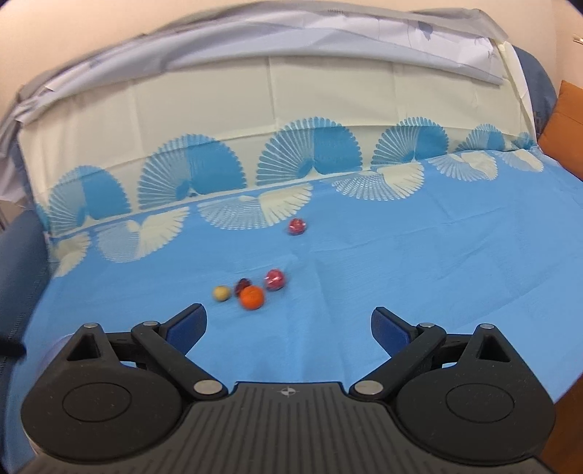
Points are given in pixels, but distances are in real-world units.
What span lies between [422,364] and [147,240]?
62.9 centimetres

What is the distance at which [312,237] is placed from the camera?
50.7 centimetres

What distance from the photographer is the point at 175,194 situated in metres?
0.62

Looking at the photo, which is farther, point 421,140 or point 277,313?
point 421,140

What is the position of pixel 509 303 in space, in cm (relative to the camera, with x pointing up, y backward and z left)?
(-9.5, -32.6, -35.1)

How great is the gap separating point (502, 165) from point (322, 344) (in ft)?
2.55

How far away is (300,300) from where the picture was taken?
0.40 meters

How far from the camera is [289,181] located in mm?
666

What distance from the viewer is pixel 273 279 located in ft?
1.38

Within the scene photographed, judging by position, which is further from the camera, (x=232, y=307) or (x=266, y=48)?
(x=266, y=48)

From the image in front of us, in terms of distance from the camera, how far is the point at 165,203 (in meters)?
0.63

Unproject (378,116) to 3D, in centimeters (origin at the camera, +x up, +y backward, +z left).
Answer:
(32.7, -62.3, -22.5)

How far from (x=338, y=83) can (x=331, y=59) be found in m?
0.06

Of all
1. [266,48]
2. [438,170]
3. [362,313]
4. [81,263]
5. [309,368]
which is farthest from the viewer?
[438,170]

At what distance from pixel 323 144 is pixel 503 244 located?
18.60 inches

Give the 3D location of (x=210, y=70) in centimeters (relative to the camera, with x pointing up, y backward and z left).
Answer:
(39.0, -50.6, 18.1)

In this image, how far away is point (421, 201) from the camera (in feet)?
1.81

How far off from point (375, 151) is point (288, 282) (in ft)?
1.47

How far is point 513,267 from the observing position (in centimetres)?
37.5

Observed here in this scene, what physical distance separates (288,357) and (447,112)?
2.511ft

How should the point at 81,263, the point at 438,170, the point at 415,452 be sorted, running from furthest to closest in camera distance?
the point at 438,170
the point at 81,263
the point at 415,452

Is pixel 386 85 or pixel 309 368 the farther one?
pixel 386 85

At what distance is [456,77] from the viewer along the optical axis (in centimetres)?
58.7
